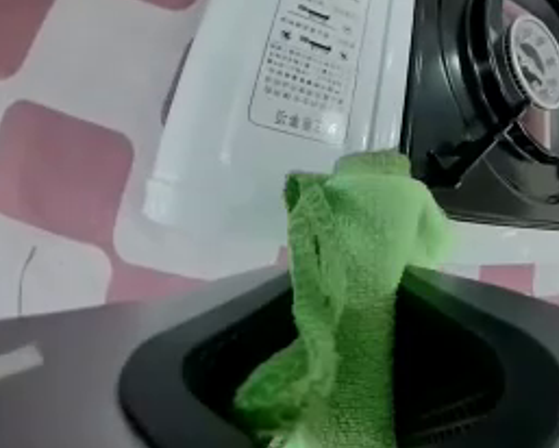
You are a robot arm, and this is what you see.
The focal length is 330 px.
(1) Depth reading at point (464, 285), in centimetres? Roughly is fine. Reply in plain English.
Solution: Maybe 9 cm.
(2) Checking: how far is the green cloth at (340, 303) from my camera right now, in centimetres? Roughly is fine. Reply in plain English.
Solution: The depth is 9 cm.
(3) What's the camera's distance to point (148, 25), in centimetres? Roughly is fine. Reply in plain English.
Solution: Roughly 17 cm.
(4) quick q: point (288, 146) under 20 cm from the cam? Yes or no?
Solution: yes
(5) Please tell me the depth of point (477, 125) as seen from the camera. (Unit: centimetres) Roughly is fine. Reply in plain English.
Solution: About 14 cm.
(6) What's the depth of point (286, 159) in this frame, in centimetres? Roughly is fine. Reply in plain English.
Solution: 12 cm from the camera.
(7) please estimate depth for point (90, 38)
(Unit: centimetres) Roughly is fine. Reply in plain English.
Solution: Approximately 17 cm.
(8) Check whether the distance from the camera to point (203, 55) is below 30 cm. Yes or no?
Solution: yes
